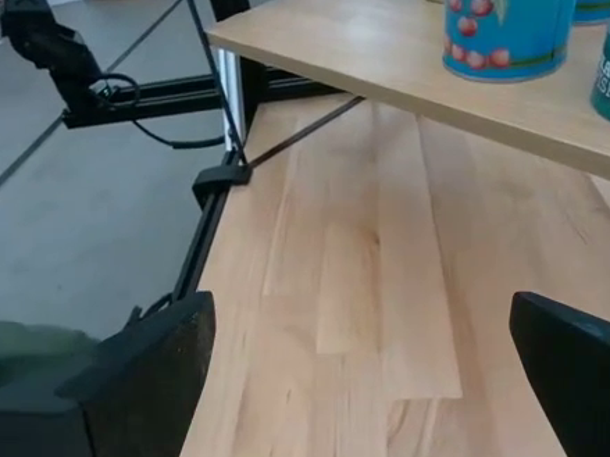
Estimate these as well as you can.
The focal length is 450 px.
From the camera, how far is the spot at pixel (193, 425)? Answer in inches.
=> 11.3
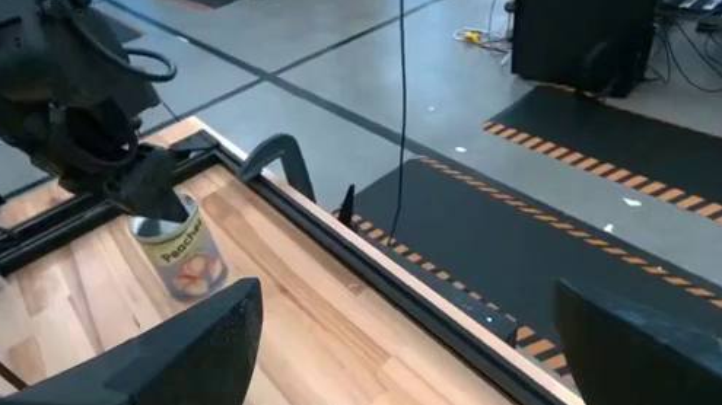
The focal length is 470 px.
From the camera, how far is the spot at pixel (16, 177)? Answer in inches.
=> 97.7
